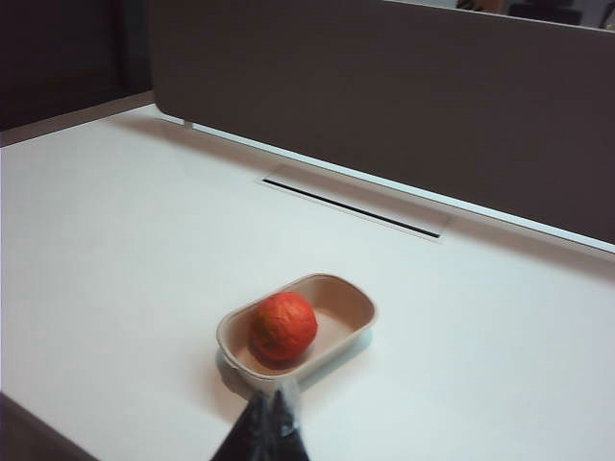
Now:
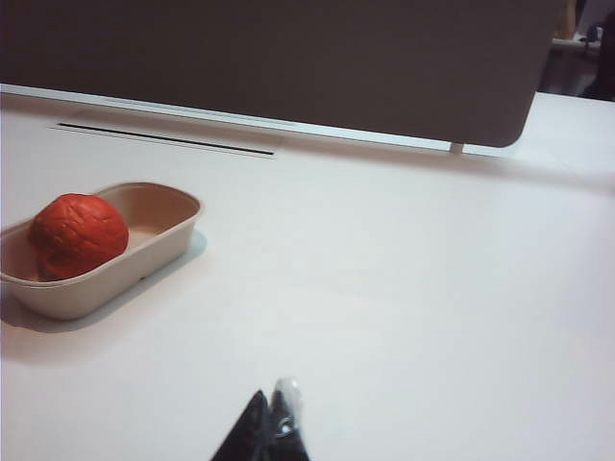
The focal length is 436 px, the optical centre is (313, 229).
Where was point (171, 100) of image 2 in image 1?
[355, 166]
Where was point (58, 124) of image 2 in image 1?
[263, 180]
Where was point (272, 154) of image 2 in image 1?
[438, 236]
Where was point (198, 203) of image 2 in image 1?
[373, 307]
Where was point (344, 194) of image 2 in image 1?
[506, 302]
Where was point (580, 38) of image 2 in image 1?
out of view
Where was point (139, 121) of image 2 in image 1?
[325, 182]
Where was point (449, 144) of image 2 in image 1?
out of view
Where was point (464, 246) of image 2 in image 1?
out of view
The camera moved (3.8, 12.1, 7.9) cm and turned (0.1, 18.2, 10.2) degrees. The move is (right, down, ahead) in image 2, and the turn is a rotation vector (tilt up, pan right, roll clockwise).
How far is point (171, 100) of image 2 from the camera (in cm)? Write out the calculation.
Same point in image 1: (355, 166)
Lens distortion: small
Corrected for the turn = (355, 166) rotated by (-0.1, -18.2, -10.2) degrees = (203, 171)
Parallax in y = 171 - 100 = 71 px
Pixels from centre = 171 - 229 = -58 px
Depth = (focal length * move down - pixels from centre * move ahead) / parallax = (436 * 12.1 - (-58) * 7.9) / 71 = (5275.6 - (-458.2)) / 71 = 5733.8 / 71 = 80.8 cm
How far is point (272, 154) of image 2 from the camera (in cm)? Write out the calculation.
Same point in image 1: (438, 236)
Lens distortion: small
Corrected for the turn = (438, 236) rotated by (-0.1, -18.2, -10.2) degrees = (296, 227)
Parallax in y = 227 - 154 = 73 px
Pixels from centre = 227 - 229 = -2 px
Depth = (focal length * move down - pixels from centre * move ahead) / parallax = (436 * 12.1 - (-2) * 7.9) / 73 = (5275.6 - (-15.8)) / 73 = 5291.4 / 73 = 72.5 cm
